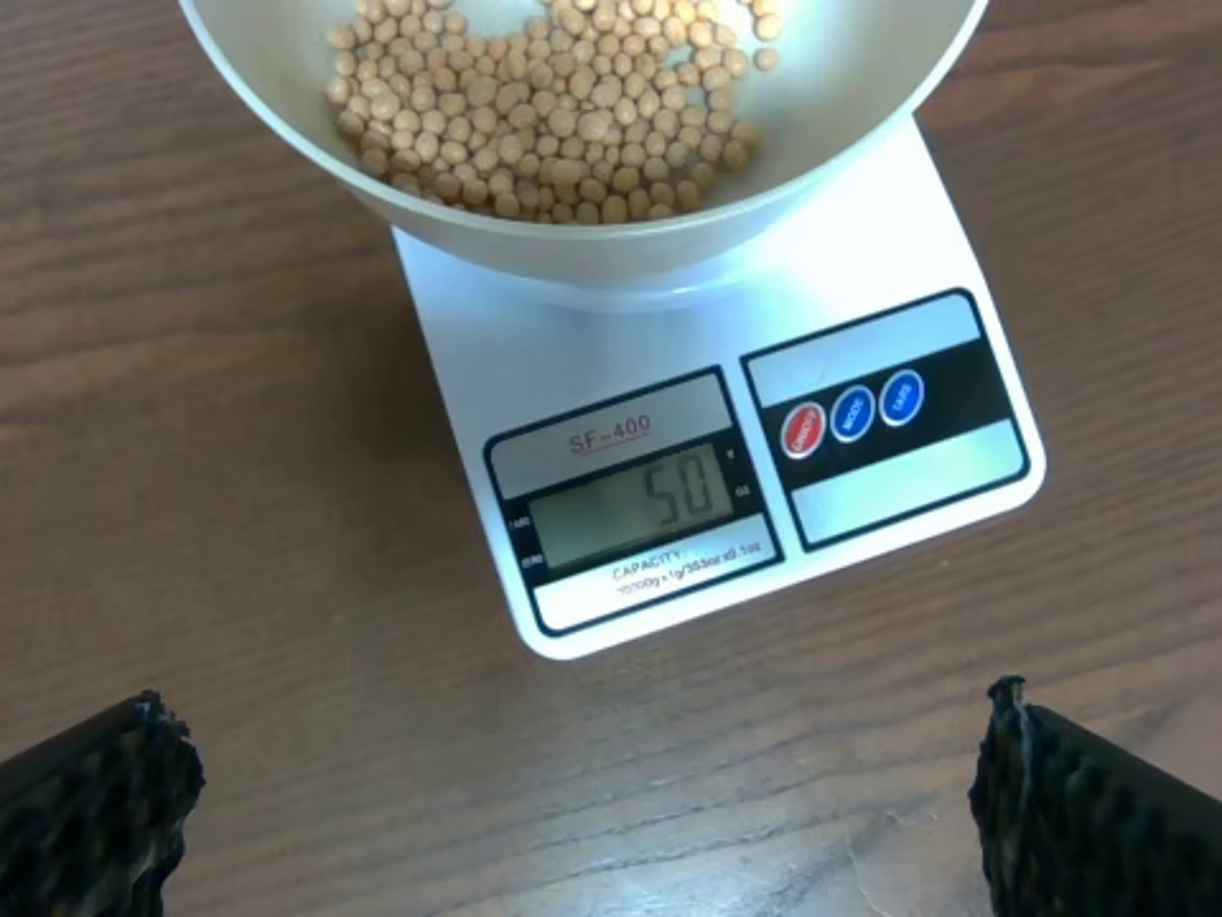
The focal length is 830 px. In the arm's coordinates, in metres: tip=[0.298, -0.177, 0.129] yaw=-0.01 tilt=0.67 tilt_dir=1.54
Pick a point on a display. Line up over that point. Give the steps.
Display: at (650, 500)
Spot straight below the gripper: (574, 685)
Offset right in the image ≈ 0.020 m
Offset up in the image ≈ 0.049 m
Image right, in the arm's axes = (cos(yaw), sin(yaw)) = (cos(-0.01), sin(-0.01)) = (1.000, -0.010)
Image up, in the arm's axes = (-sin(yaw), cos(yaw)) = (0.010, 1.000)
Move = offset right · image right + offset up · image up = 0.020 · (1.000, -0.010) + 0.049 · (0.010, 1.000) = (0.020, 0.049) m
New position = tip + move = (0.298, -0.177) + (0.020, 0.049) = (0.318, -0.128) m
Distance to move = √(0.020² + 0.049²) = 0.053 m
Lined up already (within 0.02 m)? 0.053 ≥ 0.02, so no
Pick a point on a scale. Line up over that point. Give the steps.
Scale: at (742, 421)
Spot straight below the gripper: (574, 685)
Offset right in the image ≈ 0.043 m
Offset up in the image ≈ 0.070 m
Image right, in the arm's axes = (cos(yaw), sin(yaw)) = (cos(-0.01), sin(-0.01)) = (1.000, -0.010)
Image up, in the arm's axes = (-sin(yaw), cos(yaw)) = (0.010, 1.000)
Move = offset right · image right + offset up · image up = 0.043 · (1.000, -0.010) + 0.070 · (0.010, 1.000) = (0.044, 0.070) m
New position = tip + move = (0.298, -0.177) + (0.044, 0.070) = (0.342, -0.107) m
Distance to move = √(0.044² + 0.070²) = 0.083 m
Lined up already (within 0.02 m)? 0.083 ≥ 0.02, so no
